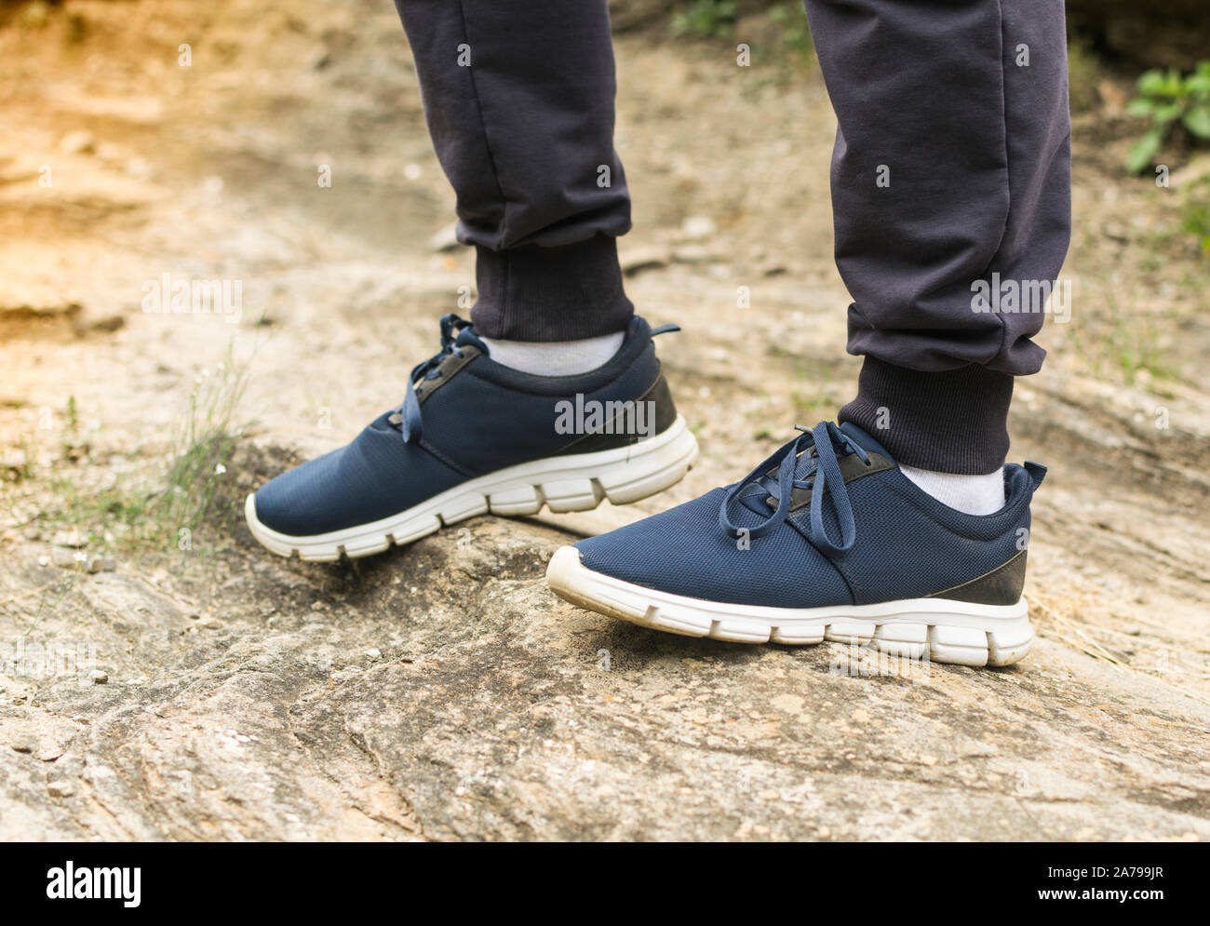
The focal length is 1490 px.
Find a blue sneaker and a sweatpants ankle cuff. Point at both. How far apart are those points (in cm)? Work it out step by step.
Blue sneaker: pixel (819, 559), depth: about 90.1 cm
Sweatpants ankle cuff: pixel (934, 415), depth: about 89.8 cm
Gap in the image plane: about 11.1 cm
Depth gap = 90.1 - 89.8 = 0.3 cm
Distance = sqrt(gap in the image plane^2 + depth gap^2) = sqrt(11.1^2 + 0.3^2) = 11.1 cm
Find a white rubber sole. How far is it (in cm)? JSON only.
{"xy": [811, 624], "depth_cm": 90.4}
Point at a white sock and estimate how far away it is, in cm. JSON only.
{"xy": [556, 354], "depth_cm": 106.4}
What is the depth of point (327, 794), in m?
0.822
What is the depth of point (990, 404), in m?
0.897
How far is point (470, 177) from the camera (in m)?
0.994
